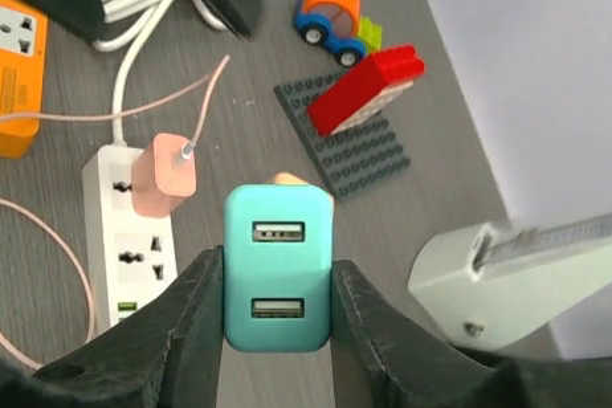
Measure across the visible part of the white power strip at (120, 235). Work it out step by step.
True size: about 5.4 cm
Edges: (88, 239), (171, 230)
Size in the image = sqrt((171 - 88)^2 + (239 - 230)^2) = 83 px
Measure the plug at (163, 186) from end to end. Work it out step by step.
True size: about 5.5 cm
Edges: (163, 133), (163, 216)
Size in the image = 216 - 133 = 83 px
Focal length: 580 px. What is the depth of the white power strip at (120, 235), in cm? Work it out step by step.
Distance from the camera = focal length * true size / size in the image = 580 * 5.4 / 83 = 37.7 cm
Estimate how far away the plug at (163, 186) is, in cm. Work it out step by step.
Distance from the camera = focal length * true size / size in the image = 580 * 5.5 / 83 = 38.4 cm
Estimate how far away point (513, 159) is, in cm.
74.6
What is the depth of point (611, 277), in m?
0.462
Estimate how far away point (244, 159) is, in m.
0.499
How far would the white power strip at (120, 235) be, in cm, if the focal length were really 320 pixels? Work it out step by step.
Distance from the camera = focal length * true size / size in the image = 320 * 5.4 / 83 = 20.8 cm
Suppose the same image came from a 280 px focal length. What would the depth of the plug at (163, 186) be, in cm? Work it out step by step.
Distance from the camera = focal length * true size / size in the image = 280 * 5.5 / 83 = 18.6 cm
